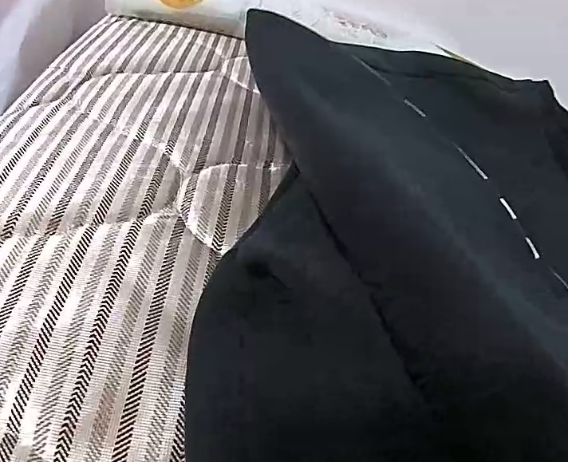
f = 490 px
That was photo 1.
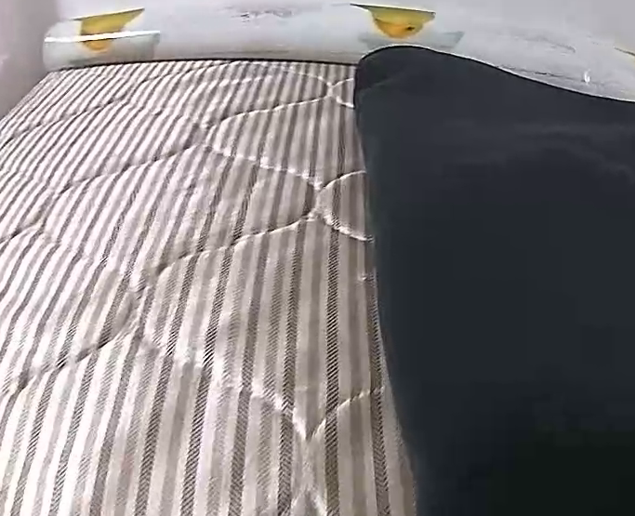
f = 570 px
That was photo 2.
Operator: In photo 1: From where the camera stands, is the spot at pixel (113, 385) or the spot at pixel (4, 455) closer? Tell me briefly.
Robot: Closer: the spot at pixel (4, 455)
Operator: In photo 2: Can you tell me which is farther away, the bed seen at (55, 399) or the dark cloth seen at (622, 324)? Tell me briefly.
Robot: The bed is further away.
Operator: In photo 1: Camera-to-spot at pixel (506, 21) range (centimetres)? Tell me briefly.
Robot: It's roughly 39.4 centimeters from the lens.
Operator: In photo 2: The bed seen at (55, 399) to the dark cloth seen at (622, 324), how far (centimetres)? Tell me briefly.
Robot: ~19.8 centimeters
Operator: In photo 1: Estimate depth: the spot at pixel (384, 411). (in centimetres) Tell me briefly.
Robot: Its depth is about 13.7 centimeters.
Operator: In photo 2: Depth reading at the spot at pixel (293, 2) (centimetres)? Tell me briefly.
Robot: The camera is 46.0 centimeters from the spot at pixel (293, 2).
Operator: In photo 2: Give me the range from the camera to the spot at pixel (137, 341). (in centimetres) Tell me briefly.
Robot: The spot at pixel (137, 341) sits about 21.8 centimeters away.
